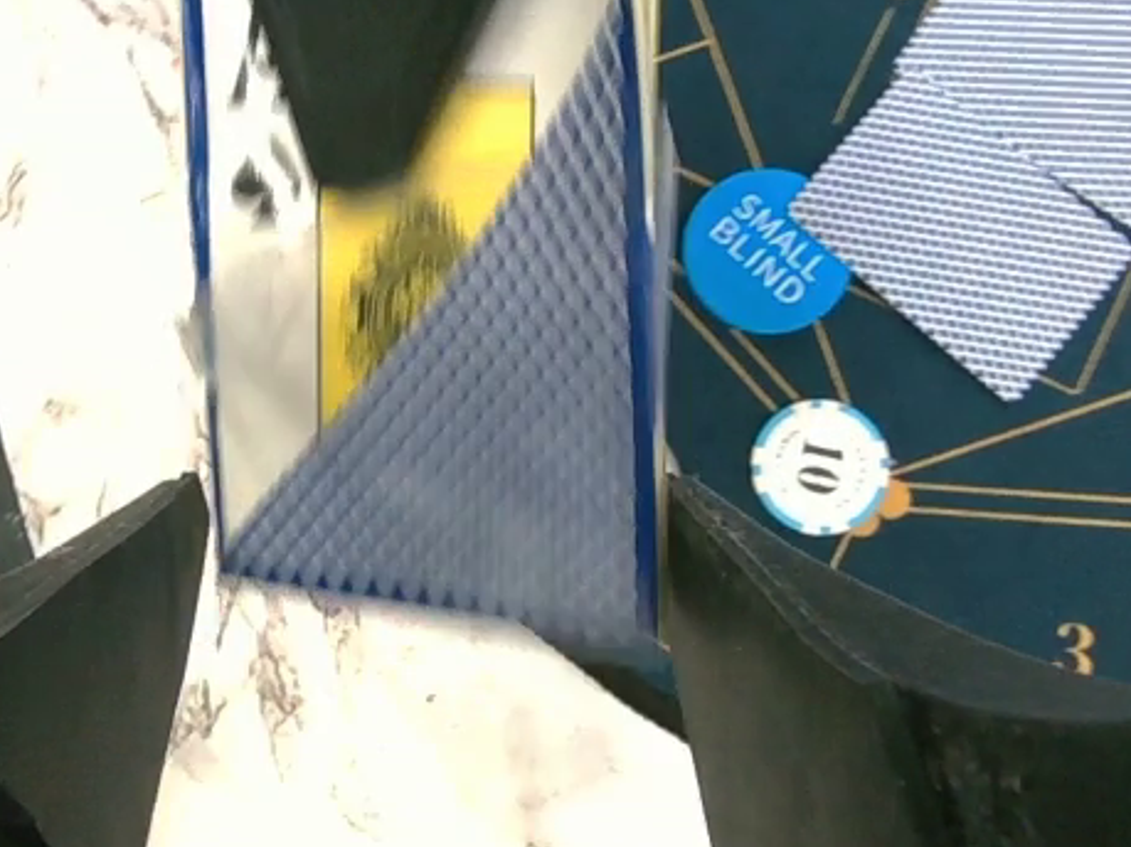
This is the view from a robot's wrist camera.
For a two-finger grasp, how wide is the card deck at <984, 252>? Answer in centimetres.
6.0
How much does the card deck at <984, 252> measure along its longest side? Answer in centimetres.
8.8
Give me the range from the camera to the card deck at <984, 252>. Answer in centimetres.
28.8
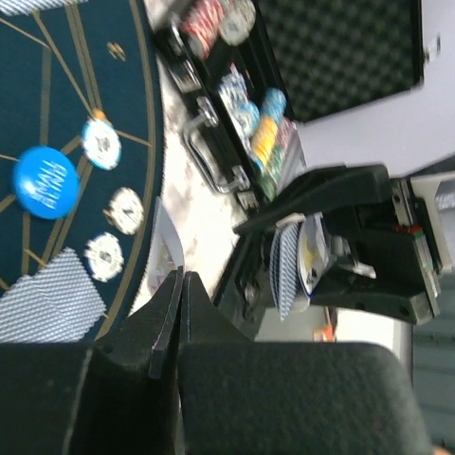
For a two-finger grasp, how wide is the blue small-blind disc at <45, 177>? Answer in centimetres.
4.9
Give me the range from the camera to the blue small-blind disc at <45, 177>. Answer in centimetres.
25.7
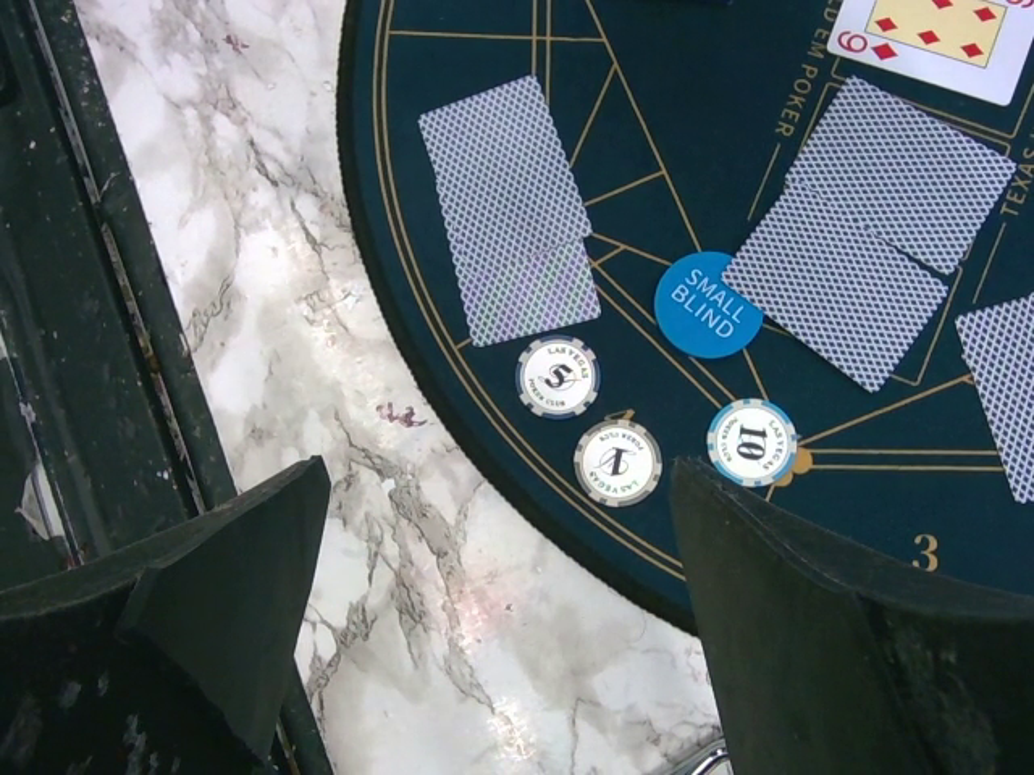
For a two-finger grasp, how wide is the chip at <619, 464>? Answer in centimetres.
4.0
Give me the range from the camera to the pale card at <966, 47>. Answer in centimetres.
29.8
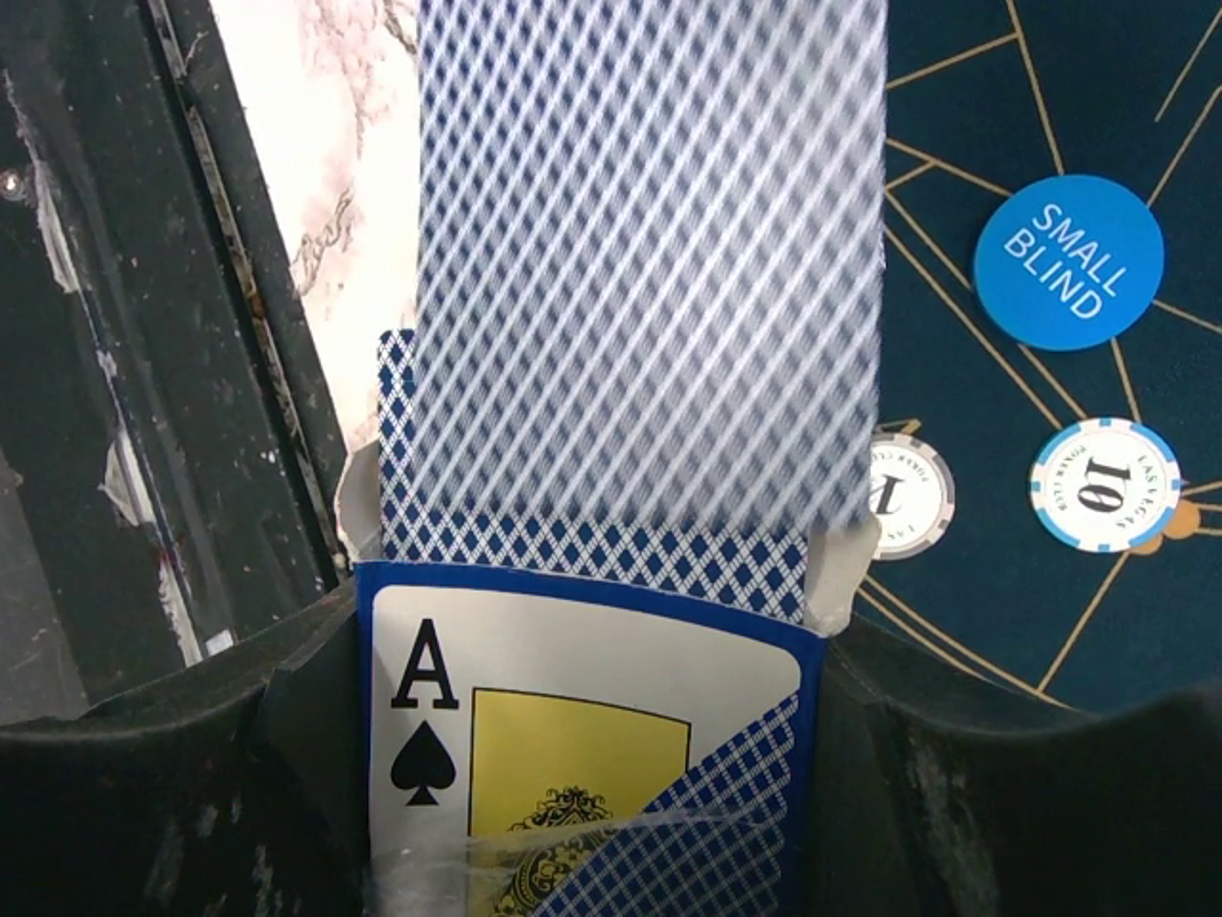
Give me the range from the camera to the chip at <1104, 476>. Answer in centimetres.
22.0
